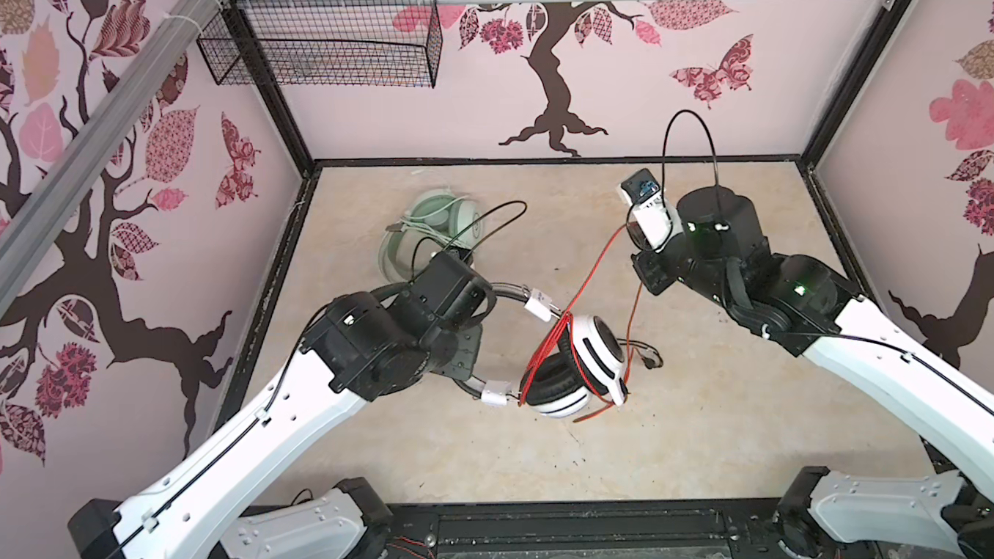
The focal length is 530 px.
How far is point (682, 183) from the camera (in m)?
1.193
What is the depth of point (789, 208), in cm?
115.4
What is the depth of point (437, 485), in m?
0.808
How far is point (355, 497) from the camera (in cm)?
65.6
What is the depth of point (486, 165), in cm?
123.0
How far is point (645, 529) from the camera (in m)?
0.779
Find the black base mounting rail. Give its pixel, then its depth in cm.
(485, 540), 76.9 cm
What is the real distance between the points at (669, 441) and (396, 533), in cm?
43.1
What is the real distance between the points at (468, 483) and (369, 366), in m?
0.480
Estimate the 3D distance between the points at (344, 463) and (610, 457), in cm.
41.2
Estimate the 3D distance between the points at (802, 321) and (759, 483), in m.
0.477
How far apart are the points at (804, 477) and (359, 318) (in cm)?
60.6
